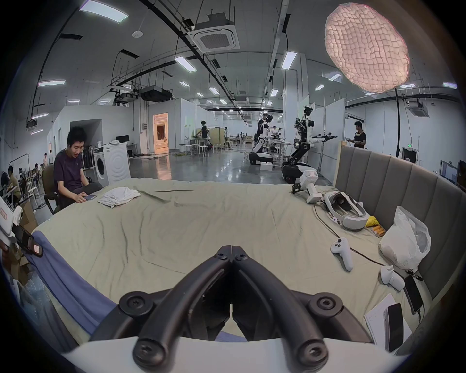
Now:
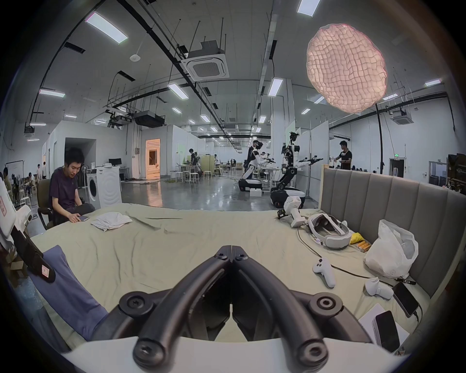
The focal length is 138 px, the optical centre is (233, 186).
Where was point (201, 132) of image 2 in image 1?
[210, 105]
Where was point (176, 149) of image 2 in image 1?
[185, 123]
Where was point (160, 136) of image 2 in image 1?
[168, 110]
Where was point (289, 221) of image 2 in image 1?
[305, 196]
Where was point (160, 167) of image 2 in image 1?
[169, 141]
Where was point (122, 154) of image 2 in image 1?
[130, 130]
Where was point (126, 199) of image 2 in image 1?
[135, 174]
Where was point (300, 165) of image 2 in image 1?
[314, 141]
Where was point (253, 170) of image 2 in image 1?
[263, 144]
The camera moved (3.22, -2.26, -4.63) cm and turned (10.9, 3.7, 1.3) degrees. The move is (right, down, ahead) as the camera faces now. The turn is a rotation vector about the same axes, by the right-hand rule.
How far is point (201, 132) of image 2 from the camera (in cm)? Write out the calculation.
Same point in image 1: (210, 105)
Lens distortion: too large to triangulate
Depth by eye ~ 738.7 cm
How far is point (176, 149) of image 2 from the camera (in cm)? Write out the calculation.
Same point in image 1: (185, 123)
Lens distortion: too large to triangulate
Depth by eye ~ 682.1 cm
